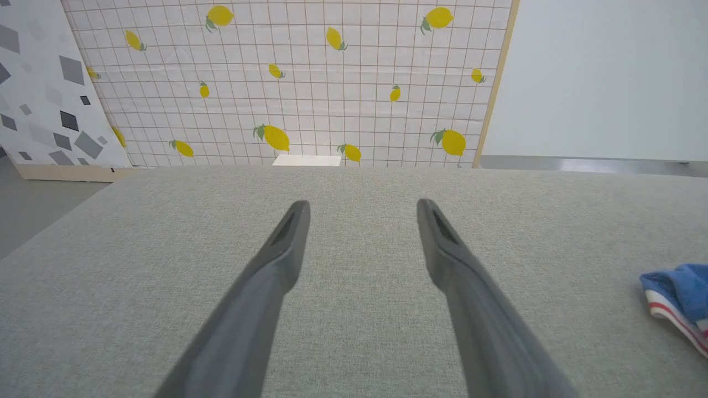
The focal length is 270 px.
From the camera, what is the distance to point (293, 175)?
0.39m

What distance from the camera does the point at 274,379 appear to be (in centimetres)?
16.7

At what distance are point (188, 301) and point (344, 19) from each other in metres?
0.77

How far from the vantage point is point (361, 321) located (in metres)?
0.20

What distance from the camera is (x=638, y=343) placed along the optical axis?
0.572ft

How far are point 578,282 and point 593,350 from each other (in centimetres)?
6.2

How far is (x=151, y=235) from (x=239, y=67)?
2.257 feet

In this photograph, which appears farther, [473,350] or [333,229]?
[333,229]

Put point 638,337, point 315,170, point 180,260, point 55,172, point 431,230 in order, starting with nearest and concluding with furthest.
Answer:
point 431,230 < point 638,337 < point 180,260 < point 315,170 < point 55,172

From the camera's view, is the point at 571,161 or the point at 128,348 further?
the point at 571,161

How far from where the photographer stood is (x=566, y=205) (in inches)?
12.54

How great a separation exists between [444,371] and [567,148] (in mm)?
1273

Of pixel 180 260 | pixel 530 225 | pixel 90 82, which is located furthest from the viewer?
pixel 90 82

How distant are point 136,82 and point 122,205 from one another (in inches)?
29.51

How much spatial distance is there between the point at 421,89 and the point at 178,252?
77.4 centimetres

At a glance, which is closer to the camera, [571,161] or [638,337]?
[638,337]

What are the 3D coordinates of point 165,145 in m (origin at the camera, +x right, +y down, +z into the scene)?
(-0.684, -0.163, 0.981)

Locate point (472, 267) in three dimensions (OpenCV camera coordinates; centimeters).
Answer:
(3.6, 2.3, 8.0)

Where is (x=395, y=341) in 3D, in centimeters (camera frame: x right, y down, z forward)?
(3.0, 10.4, 18.3)

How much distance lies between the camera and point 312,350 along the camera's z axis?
181mm

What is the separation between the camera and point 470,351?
67 mm

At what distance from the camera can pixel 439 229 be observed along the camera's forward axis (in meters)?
0.10

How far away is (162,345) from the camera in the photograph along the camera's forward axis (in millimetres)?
184
